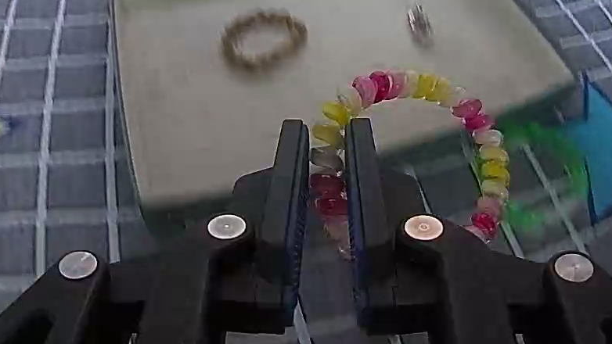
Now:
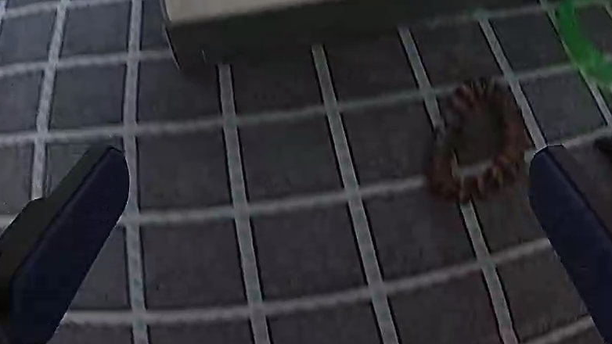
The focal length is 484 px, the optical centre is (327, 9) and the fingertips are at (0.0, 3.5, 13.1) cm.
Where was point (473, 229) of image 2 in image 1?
out of view
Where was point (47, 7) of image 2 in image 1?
[29, 160]
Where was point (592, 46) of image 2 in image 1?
[508, 191]
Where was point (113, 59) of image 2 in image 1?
[94, 217]
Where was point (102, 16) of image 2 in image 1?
[80, 173]
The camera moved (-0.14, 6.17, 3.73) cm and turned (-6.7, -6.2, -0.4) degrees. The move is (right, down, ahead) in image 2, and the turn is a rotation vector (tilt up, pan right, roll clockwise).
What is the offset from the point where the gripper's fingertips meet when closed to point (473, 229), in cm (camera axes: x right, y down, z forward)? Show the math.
Same point in image 1: out of view, so can't triangulate
Estimated depth ~ 16.8 cm
Right of the camera ~ 5.7 cm
Down from the camera ~ 8.5 cm
From the fingertips = (right, down, depth) - fingertips = (5.7, 8.5, 16.8) - (0.0, 3.5, 13.1) = (5.7, 5.0, 3.7) cm
Would the fingertips close on that exact spot? no
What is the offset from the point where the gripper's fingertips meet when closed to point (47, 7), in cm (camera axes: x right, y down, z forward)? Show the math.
Same point in image 1: (29, 160)
Lens distortion: too large to triangulate
Estimated depth ~ 23.0 cm
Right of the camera ~ -15.2 cm
Down from the camera ~ -0.1 cm
From the fingertips = (right, down, depth) - fingertips = (-15.2, -0.1, 23.0) - (0.0, 3.5, 13.1) = (-15.2, -3.6, 9.9) cm
Would the fingertips close on that exact spot? no
